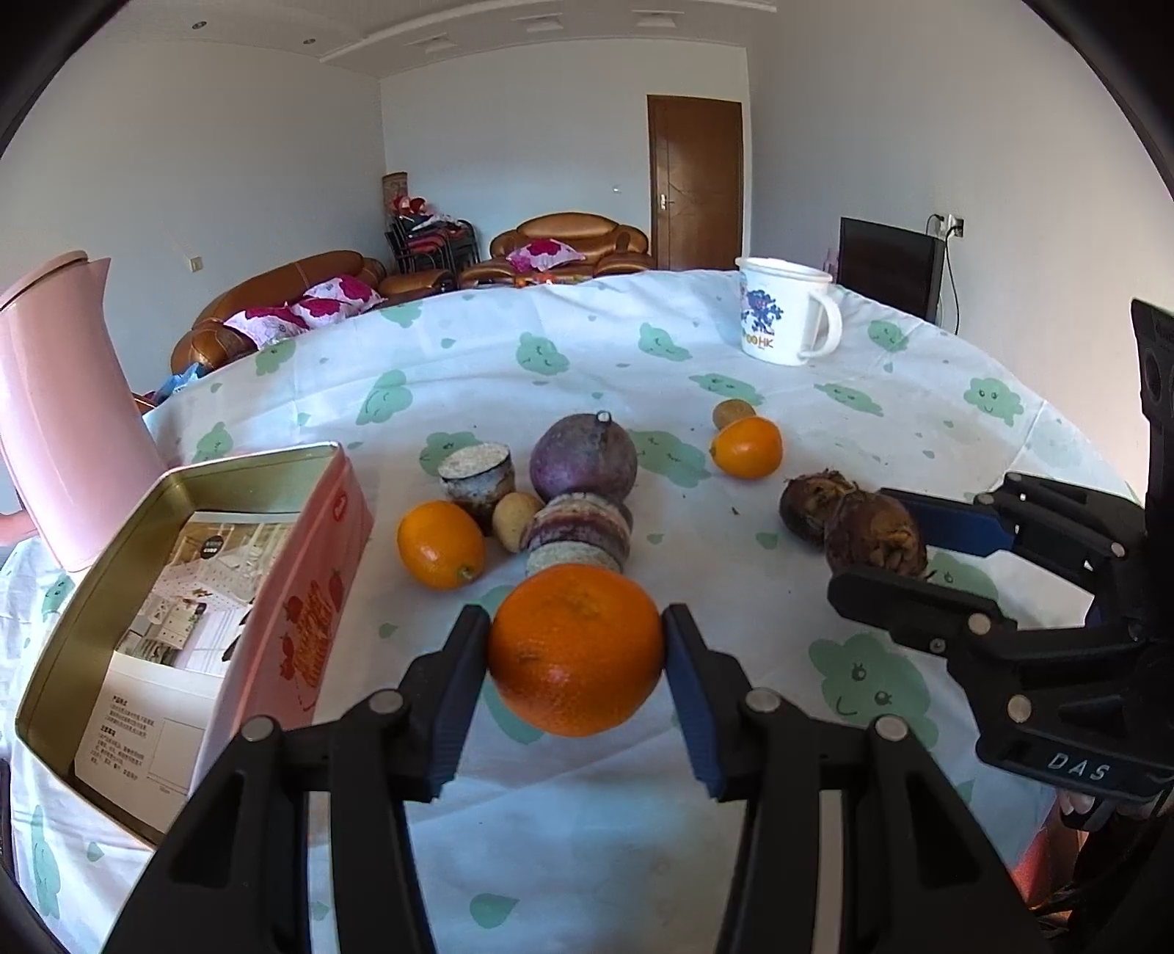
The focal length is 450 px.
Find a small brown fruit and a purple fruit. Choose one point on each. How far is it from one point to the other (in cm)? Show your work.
Small brown fruit: at (870, 528), depth ≈ 11.3 cm
Purple fruit: at (585, 452), depth ≈ 19.4 cm
Difference in the image plane ≈ 8.9 cm
Depth difference = 19.4 − 11.3 = 8.1 cm
Straight-line distance = √(difference in the image plane² + depth difference²) = √(8.9² + 8.1²) = 12.0 cm
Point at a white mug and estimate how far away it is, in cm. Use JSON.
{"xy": [784, 299], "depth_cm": 34.7}
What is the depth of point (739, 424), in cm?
23.1
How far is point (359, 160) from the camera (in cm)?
286.9
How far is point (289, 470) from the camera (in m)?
0.206
